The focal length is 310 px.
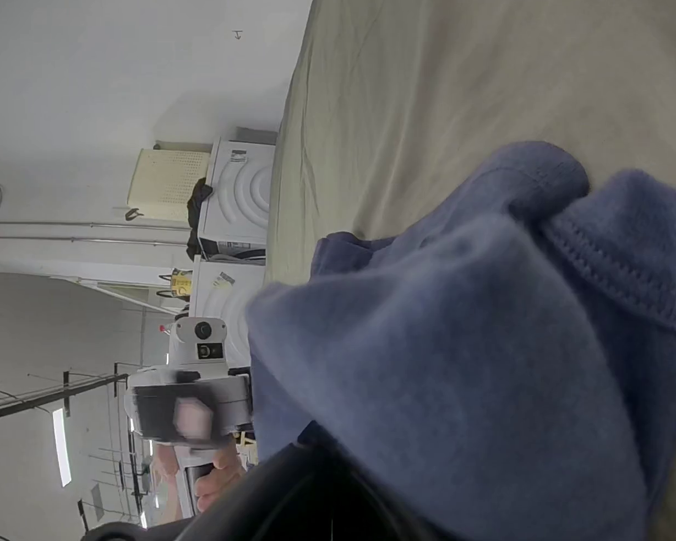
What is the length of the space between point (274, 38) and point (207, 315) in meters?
1.19

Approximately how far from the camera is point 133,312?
6320 mm

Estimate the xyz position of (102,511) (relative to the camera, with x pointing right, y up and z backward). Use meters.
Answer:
(-5.205, -5.204, -4.122)

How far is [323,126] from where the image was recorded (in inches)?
12.86

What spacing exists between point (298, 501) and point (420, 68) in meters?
0.17

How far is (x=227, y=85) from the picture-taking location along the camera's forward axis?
125.2 cm

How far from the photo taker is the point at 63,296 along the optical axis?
14.279ft

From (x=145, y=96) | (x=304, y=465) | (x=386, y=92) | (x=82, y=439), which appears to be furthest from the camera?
(x=82, y=439)

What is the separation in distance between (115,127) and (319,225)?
1873 millimetres

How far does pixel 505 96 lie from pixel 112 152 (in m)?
2.32

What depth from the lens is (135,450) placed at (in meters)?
4.87

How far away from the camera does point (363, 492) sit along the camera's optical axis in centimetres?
6.6

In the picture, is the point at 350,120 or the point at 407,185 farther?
the point at 350,120

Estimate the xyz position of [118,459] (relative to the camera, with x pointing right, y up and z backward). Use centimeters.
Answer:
(-460.6, -387.1, -465.5)

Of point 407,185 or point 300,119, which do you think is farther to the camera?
point 300,119

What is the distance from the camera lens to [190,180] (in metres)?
1.60

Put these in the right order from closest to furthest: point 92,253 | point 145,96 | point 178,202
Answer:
point 145,96 < point 178,202 < point 92,253

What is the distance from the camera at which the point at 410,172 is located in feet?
0.43

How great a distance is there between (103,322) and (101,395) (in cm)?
156.9

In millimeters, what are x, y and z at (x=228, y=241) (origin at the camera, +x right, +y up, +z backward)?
(-497, 138, -1368)

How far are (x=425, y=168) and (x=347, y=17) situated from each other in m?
0.26

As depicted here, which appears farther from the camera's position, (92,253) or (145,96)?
(92,253)

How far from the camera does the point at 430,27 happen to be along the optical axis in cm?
10.9
